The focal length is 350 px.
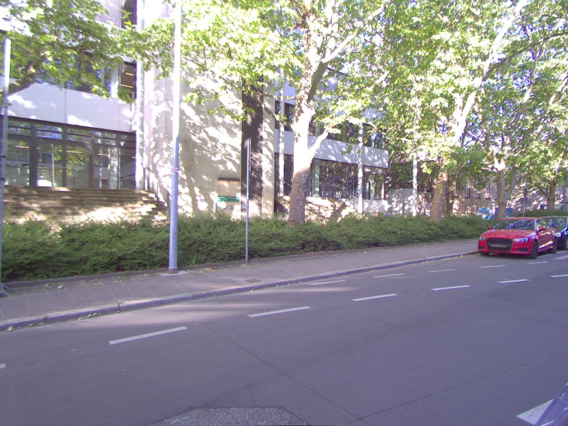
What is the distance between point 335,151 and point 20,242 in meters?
25.3

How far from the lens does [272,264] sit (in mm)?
9214

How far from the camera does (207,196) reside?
17477mm

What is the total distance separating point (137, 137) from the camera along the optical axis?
16.4 m

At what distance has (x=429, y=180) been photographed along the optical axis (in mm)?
45028

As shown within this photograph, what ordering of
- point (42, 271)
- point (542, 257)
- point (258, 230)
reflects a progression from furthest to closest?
point (542, 257), point (258, 230), point (42, 271)

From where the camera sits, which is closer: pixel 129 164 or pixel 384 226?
pixel 384 226

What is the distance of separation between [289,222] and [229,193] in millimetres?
7358

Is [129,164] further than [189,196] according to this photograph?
Yes

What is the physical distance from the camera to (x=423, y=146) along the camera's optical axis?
48.8 ft

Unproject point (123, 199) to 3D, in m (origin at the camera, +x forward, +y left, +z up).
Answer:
(14.93, 6.70, 0.54)

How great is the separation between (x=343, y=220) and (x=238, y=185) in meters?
6.56

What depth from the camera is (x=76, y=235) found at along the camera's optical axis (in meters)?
7.93

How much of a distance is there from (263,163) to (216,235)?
1037 centimetres

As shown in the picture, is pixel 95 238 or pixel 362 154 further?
pixel 362 154

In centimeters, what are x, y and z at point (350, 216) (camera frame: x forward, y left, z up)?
(1451, -275, -15)

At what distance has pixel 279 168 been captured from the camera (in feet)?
70.4

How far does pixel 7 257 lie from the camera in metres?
6.56

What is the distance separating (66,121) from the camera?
18.0 meters

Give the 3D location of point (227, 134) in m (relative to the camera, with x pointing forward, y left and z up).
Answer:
(18.09, 2.87, 3.90)

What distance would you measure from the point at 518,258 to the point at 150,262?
11.3m

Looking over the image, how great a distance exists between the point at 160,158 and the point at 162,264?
9.64 metres

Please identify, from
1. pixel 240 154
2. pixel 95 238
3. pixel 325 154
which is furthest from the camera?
pixel 325 154
